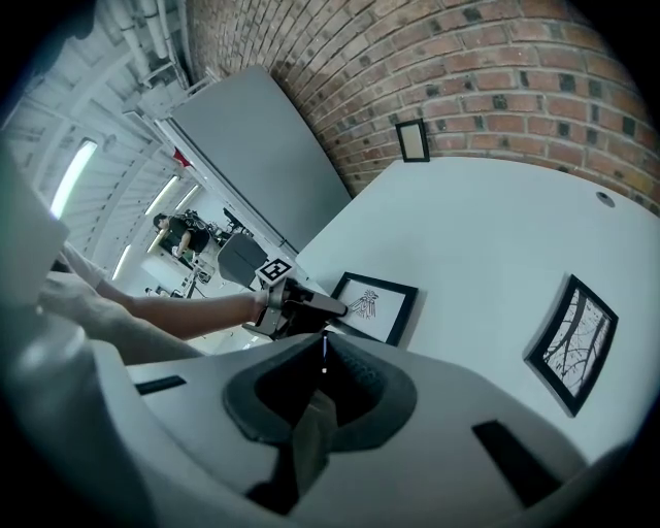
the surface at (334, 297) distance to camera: 32cm
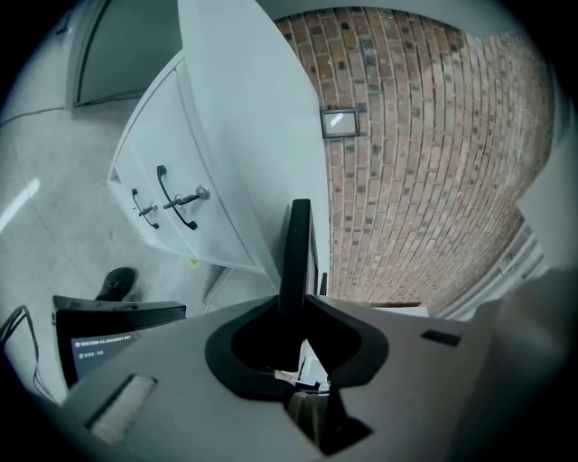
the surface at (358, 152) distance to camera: 52cm
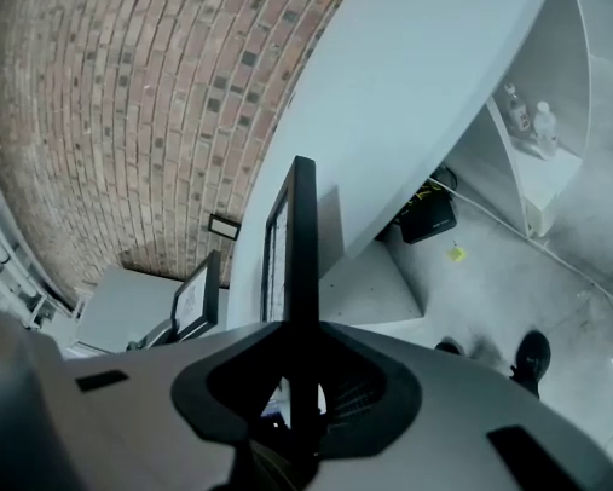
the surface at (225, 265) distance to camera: 105cm
